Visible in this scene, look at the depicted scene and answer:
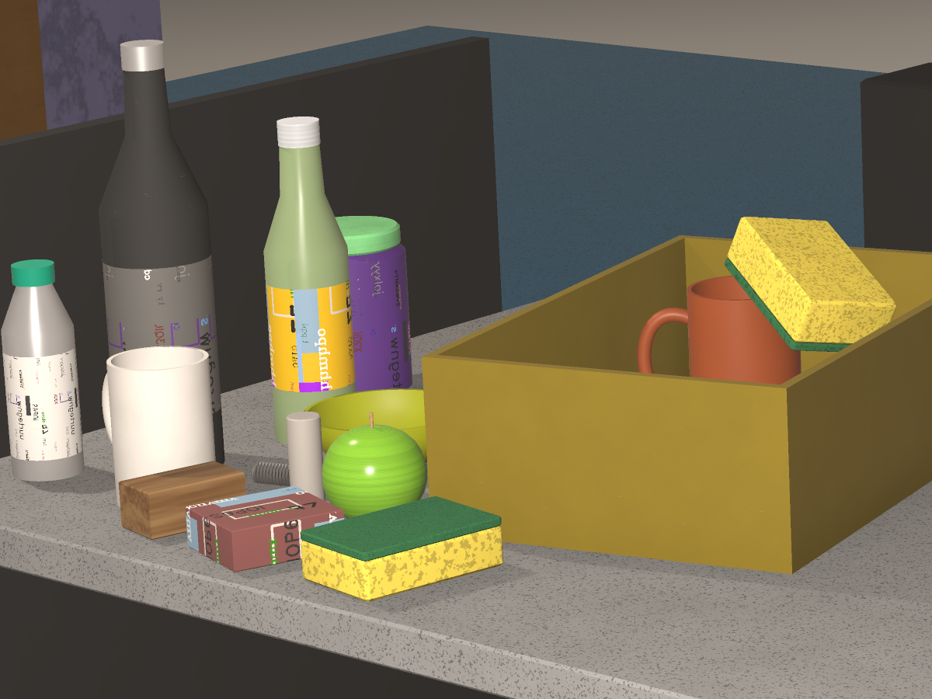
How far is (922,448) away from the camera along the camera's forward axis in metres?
2.636

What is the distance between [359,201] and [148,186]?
67.2cm

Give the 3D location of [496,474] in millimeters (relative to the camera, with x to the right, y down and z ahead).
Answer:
(20, 81, 2555)

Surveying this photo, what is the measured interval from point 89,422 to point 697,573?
0.841 m

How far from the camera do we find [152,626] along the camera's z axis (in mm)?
3264

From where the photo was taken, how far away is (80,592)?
320.0 cm

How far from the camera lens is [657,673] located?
90.18 inches

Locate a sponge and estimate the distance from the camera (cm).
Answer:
(401,548), 246.0 cm

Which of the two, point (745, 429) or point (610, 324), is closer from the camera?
point (745, 429)

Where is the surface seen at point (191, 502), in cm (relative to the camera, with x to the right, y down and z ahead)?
(-18.2, 10.2, 262.0)

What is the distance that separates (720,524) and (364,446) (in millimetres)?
255

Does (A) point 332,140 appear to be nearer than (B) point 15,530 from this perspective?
No

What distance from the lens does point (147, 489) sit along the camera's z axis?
102.72 inches

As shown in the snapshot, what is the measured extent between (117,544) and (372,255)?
0.393 m

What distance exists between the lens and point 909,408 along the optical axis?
2.610 meters

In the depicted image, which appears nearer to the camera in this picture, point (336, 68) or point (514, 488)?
point (514, 488)

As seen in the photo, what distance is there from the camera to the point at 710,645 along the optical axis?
2337 mm

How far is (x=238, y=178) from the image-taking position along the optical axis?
3.268 m
